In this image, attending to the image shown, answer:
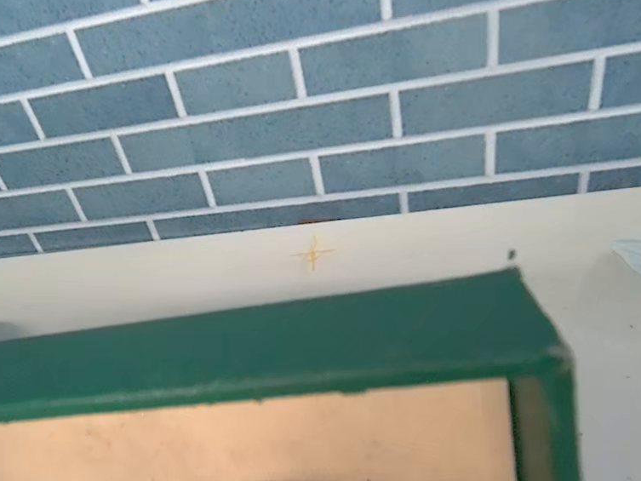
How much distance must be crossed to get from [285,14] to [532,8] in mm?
149

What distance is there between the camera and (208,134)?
43.5cm

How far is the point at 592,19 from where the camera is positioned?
374mm

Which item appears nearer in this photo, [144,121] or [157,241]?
[144,121]

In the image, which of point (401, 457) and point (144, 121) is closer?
point (401, 457)

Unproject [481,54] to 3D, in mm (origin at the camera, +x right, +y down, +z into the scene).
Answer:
(99, -111, 389)

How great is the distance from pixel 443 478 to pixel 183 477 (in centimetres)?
5.0

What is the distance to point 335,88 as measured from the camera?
1.338 ft

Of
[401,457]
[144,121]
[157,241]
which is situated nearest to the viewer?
[401,457]

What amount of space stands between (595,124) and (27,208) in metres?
0.46

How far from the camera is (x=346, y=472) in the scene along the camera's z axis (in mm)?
111

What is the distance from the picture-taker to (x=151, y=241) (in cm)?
50.7

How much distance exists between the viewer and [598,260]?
38.8 centimetres

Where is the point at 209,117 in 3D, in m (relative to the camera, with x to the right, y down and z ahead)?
(-0.086, -0.086, 0.426)

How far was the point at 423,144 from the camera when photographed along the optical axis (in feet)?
1.42

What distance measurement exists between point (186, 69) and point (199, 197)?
0.357ft

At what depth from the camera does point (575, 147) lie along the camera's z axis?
0.43 metres

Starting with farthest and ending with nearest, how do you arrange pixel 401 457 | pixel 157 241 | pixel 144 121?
pixel 157 241
pixel 144 121
pixel 401 457

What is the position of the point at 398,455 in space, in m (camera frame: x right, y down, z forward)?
(0.013, 0.037, 0.109)

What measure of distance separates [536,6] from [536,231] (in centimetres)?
13.5

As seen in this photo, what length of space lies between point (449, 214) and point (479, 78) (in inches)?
3.65

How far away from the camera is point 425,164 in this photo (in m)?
0.44
